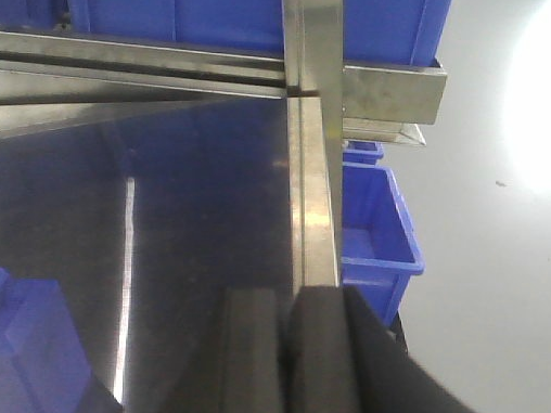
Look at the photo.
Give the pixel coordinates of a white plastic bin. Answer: I can't see the white plastic bin here.
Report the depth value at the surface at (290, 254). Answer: It's about 377 mm away.
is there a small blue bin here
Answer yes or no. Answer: Yes
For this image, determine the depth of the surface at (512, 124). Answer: Somewhere near 1862 mm.
